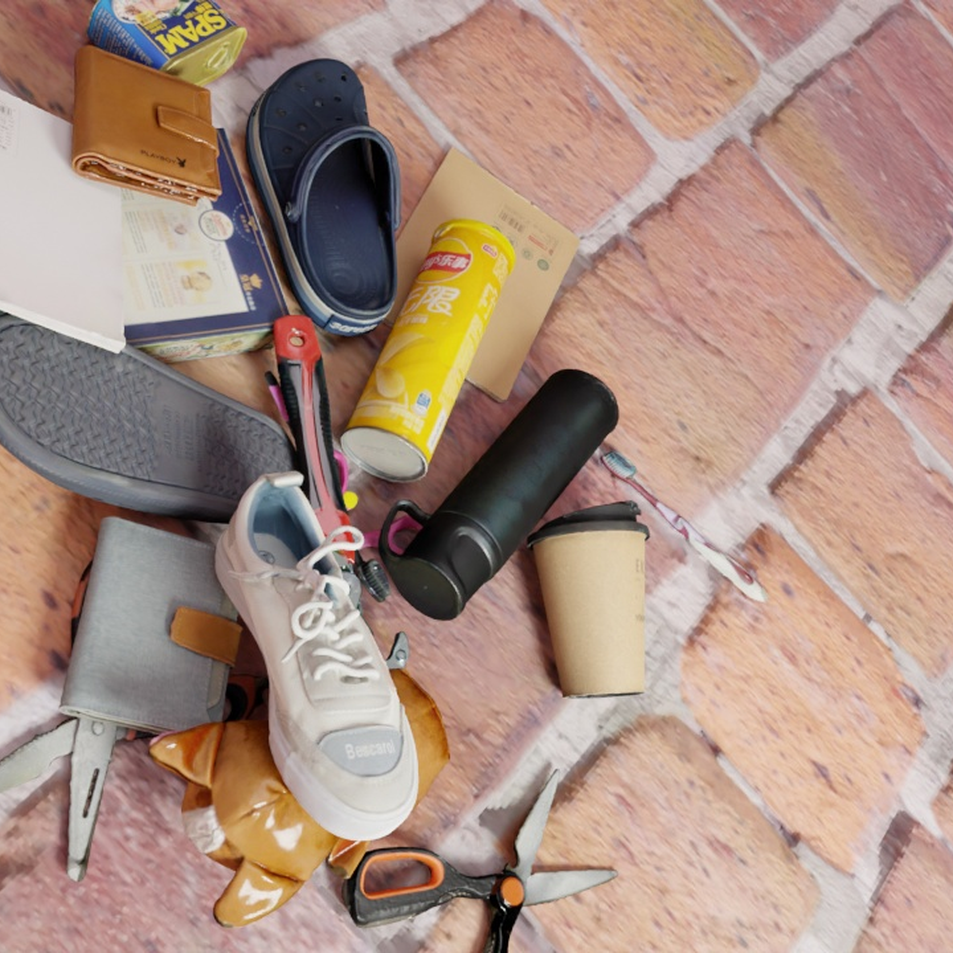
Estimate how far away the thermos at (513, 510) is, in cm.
93.0
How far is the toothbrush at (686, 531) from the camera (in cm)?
102.7
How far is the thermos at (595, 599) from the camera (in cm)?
92.0
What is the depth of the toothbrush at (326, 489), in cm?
88.3
